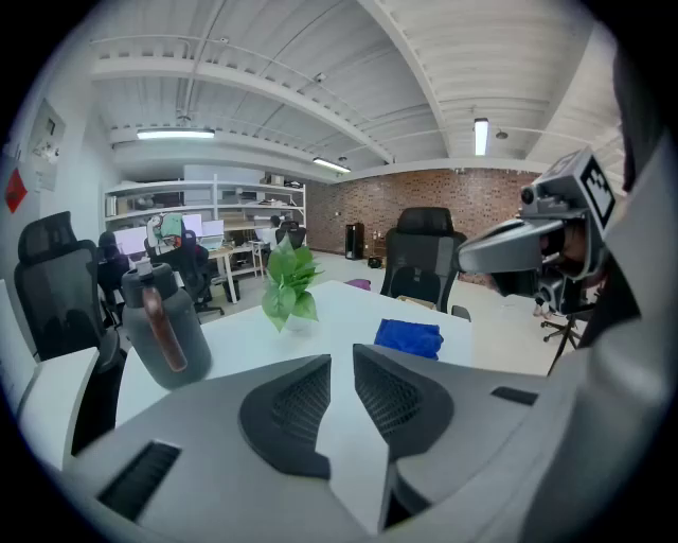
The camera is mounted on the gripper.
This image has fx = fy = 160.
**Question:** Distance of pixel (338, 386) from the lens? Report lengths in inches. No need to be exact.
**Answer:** I'd say 10 inches.

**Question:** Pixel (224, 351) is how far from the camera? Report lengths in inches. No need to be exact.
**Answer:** Roughly 12 inches.

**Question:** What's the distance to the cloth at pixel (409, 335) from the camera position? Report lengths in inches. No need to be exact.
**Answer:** Estimated at 14 inches.

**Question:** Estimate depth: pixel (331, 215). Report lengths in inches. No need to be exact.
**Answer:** Maybe 207 inches.

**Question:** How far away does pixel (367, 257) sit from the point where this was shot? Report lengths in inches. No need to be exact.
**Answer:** Its depth is about 189 inches.

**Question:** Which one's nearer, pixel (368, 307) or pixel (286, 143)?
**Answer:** Pixel (368, 307), I think.

